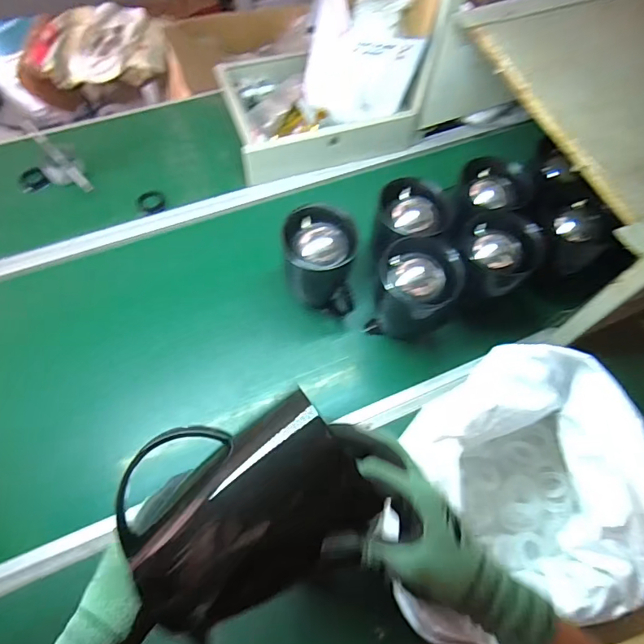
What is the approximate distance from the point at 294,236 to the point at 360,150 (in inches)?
16.13

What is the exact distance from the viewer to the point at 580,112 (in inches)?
31.14

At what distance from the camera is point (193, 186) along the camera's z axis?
3.344ft

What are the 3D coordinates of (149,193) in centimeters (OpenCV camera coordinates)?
(-37.4, -27.9, 98.6)

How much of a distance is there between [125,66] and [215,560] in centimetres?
145.9

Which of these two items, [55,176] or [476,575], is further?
[55,176]

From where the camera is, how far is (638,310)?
2.910 ft

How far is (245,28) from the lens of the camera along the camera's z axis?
1.558 m

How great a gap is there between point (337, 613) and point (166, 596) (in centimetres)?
42.1

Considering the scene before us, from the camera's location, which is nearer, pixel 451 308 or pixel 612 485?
pixel 612 485

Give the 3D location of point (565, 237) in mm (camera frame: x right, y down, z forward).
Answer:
(432, -149, 808)

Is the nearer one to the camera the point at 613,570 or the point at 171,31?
the point at 613,570

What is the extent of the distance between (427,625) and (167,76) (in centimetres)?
154.3

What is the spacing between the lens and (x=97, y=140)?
1007 millimetres

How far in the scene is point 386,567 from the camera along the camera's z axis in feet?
1.026

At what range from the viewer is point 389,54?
85.1 centimetres

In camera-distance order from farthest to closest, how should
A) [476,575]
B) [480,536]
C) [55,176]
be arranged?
1. [55,176]
2. [480,536]
3. [476,575]

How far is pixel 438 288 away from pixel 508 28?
1.987 ft

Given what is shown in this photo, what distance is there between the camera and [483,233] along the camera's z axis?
2.597 ft

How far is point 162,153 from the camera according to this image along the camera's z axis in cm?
103.6

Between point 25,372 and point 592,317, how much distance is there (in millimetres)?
1002

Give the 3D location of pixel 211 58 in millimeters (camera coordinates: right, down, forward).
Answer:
(-367, -876, 1515)

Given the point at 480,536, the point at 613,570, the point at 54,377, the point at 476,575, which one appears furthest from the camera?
the point at 54,377
